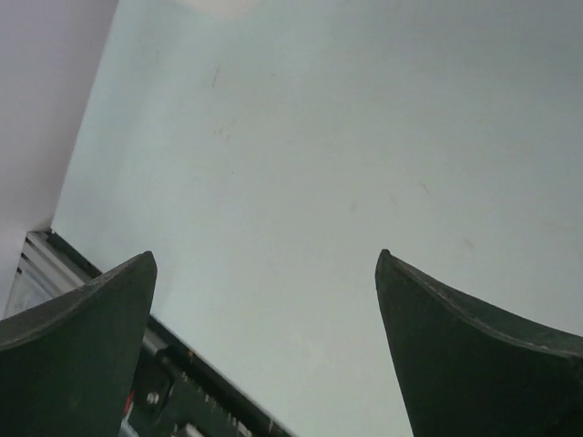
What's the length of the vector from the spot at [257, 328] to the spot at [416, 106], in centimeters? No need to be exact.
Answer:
28
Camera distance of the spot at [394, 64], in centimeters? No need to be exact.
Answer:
37
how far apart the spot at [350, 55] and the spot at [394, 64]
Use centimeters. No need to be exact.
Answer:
5
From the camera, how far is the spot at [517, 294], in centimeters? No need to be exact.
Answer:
32
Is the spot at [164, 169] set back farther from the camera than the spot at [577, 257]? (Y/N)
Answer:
Y
